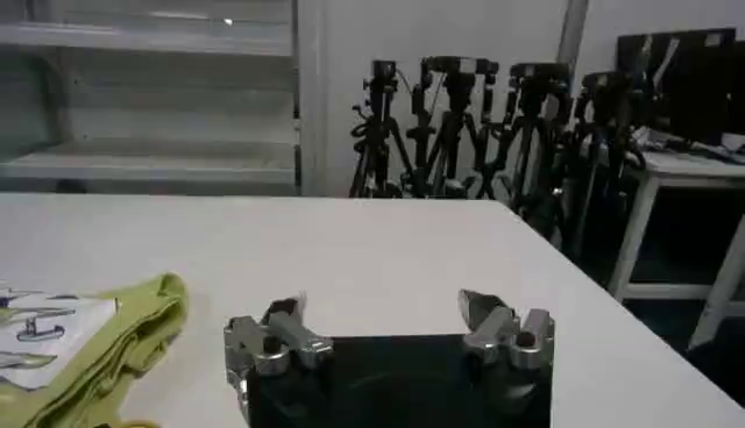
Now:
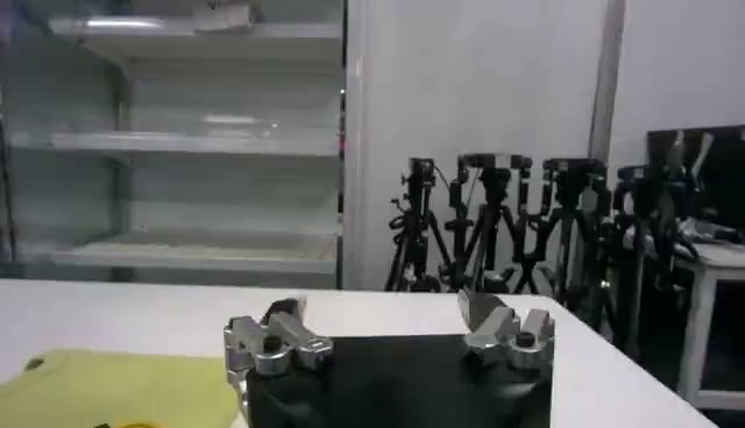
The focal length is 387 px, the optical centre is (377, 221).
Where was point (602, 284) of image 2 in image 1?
[555, 192]
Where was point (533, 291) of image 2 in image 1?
[491, 198]
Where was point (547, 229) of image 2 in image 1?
[509, 138]
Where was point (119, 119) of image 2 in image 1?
[34, 7]
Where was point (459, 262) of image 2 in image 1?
[420, 170]
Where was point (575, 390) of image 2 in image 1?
[508, 283]
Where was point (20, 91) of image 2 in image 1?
out of view
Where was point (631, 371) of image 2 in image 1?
[561, 266]
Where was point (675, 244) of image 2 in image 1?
[626, 153]
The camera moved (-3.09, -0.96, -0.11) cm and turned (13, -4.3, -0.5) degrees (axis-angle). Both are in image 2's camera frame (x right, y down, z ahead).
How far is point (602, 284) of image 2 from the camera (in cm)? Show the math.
Match in image 1: (555, 192)
Lens distortion: small
Corrected for the turn = (555, 192) rotated by (-13, 4.3, 0.5) degrees = (593, 283)
Shift in x = 593 - 602 = -9 px, too small to triangulate
Depth by eye ≈ 120.0 cm
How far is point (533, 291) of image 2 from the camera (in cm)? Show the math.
Match in image 1: (491, 198)
Lens distortion: small
Corrected for the turn = (491, 198) rotated by (-13, 4.3, 0.5) degrees = (525, 288)
Shift in x = 525 - 533 = -8 px, too small to triangulate
Depth by eye ≈ 135.9 cm
